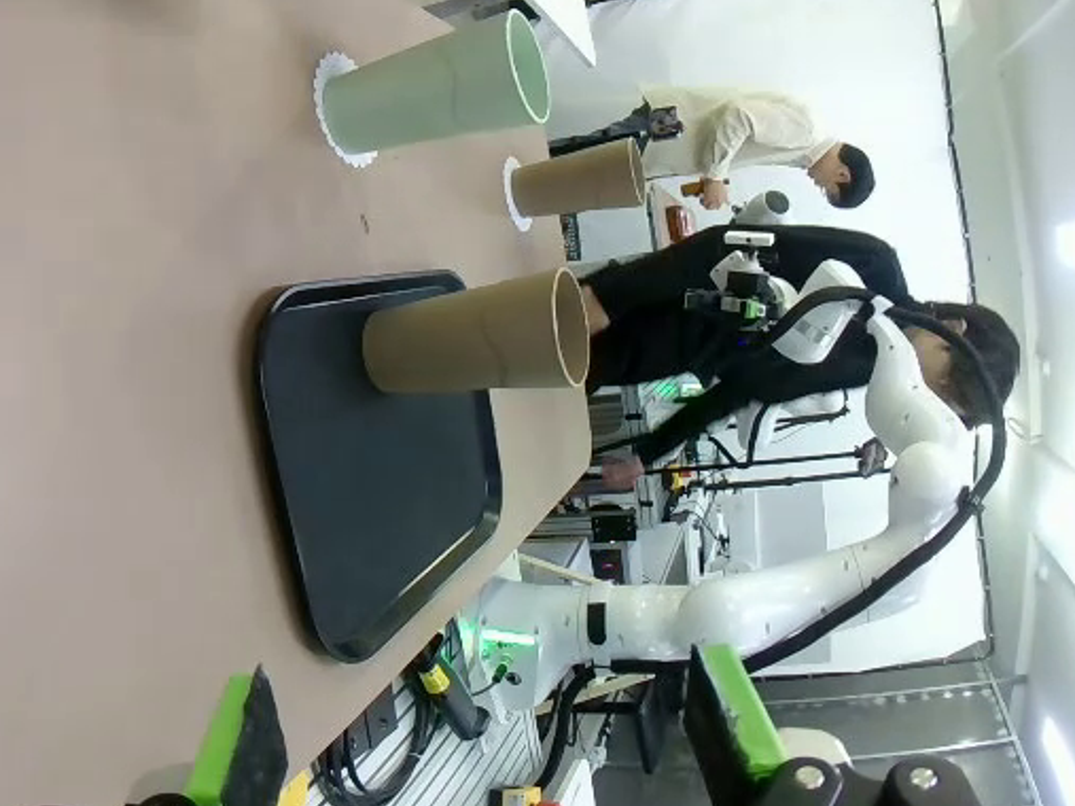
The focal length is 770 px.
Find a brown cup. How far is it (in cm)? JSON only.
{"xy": [512, 334], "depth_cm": 52.0}
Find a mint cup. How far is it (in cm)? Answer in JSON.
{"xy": [469, 79], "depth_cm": 50.0}
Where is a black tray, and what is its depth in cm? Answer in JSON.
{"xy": [384, 480], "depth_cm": 59.3}
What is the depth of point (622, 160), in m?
0.860
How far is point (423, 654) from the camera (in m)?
0.858
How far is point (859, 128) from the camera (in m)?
3.000
